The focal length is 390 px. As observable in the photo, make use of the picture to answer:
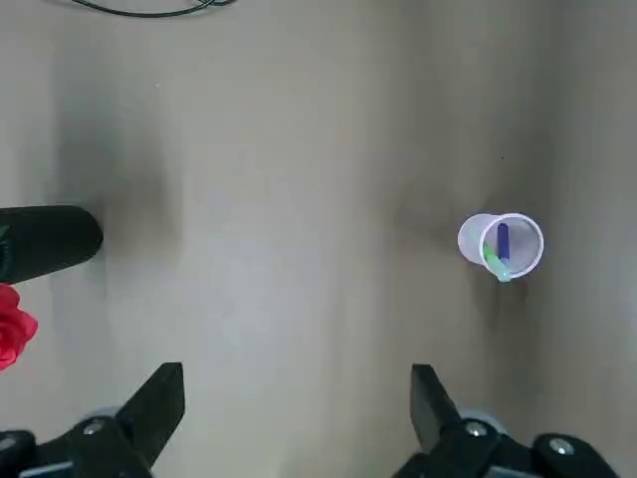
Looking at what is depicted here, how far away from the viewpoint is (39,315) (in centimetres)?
64.0

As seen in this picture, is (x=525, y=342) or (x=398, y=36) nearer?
(x=398, y=36)

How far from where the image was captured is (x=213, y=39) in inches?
23.11

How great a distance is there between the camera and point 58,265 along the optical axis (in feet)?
1.71

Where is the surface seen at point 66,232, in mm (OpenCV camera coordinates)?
(-349, -16, 525)

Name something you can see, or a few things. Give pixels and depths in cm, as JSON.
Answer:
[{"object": "green pen", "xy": [497, 264], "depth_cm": 53.1}]

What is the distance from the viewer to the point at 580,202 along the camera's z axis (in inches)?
24.41

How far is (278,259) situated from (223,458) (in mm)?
368

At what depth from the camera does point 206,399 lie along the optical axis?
659 millimetres

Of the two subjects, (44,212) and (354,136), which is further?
(354,136)

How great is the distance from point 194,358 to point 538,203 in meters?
0.62

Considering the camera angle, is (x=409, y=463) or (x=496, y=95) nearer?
(x=409, y=463)

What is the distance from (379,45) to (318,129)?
6.24 inches

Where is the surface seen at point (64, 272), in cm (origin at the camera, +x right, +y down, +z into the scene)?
(-42.2, 4.6, 63.1)

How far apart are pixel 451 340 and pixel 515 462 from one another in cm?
59.3

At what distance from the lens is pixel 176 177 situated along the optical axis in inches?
24.11

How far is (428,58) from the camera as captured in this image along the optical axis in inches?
23.27

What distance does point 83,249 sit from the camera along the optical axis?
57.1 cm
